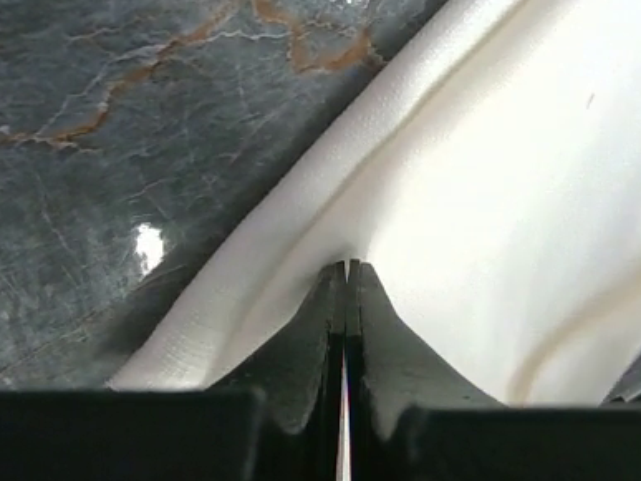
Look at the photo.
Query: From the camera's point of view, is the spot at pixel 257,141 or the spot at pixel 506,141 farther away?
a) the spot at pixel 506,141 b) the spot at pixel 257,141
Result: a) the spot at pixel 506,141
Query: Out of the napkin at 610,97 and the spot at pixel 103,58, which is closer in?
a) the napkin at 610,97 b) the spot at pixel 103,58
Result: b) the spot at pixel 103,58
Query: depth of the spot at pixel 371,165
a) 281 millimeters b) 136 millimeters
Result: b) 136 millimeters
Query: What's the z-distance of the spot at pixel 320,24 from the camera?
a) 237 millimeters b) 110 millimeters c) 51 millimeters
Result: b) 110 millimeters
Query: Please report the distance between the lens and the spot at pixel 153,198.
a) 444 millimeters b) 118 millimeters c) 229 millimeters d) 861 millimeters
Result: b) 118 millimeters
Query: Please tell me the depth of the spot at pixel 72,375 as seen from the camera.
a) 272 millimeters b) 37 millimeters c) 72 millimeters d) 140 millimeters
Result: d) 140 millimeters
Query: how far is it the napkin at 610,97 to the spot at pixel 257,141
a) 63 millimeters b) 99 millimeters
Result: b) 99 millimeters
